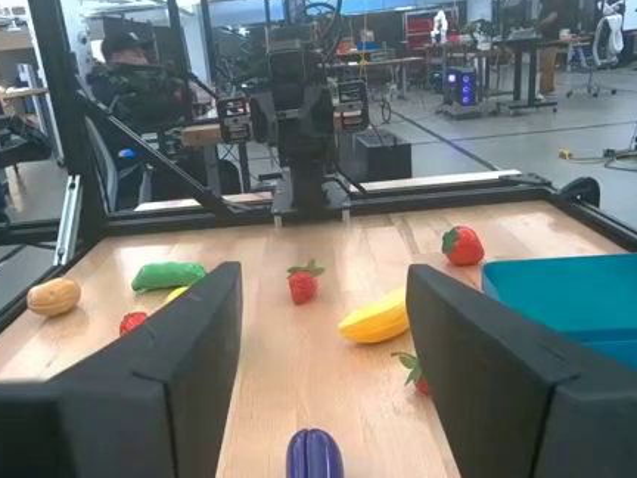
In a camera coordinate system whose z axis points into the scene, would the purple eggplant sit at a higher z than the red strawberry near (x=304, y=283)?
Answer: no
To stretch a string straight from the camera to one object, which needs the shorter string, the purple eggplant or the red strawberry near (x=304, y=283)?
Answer: the purple eggplant
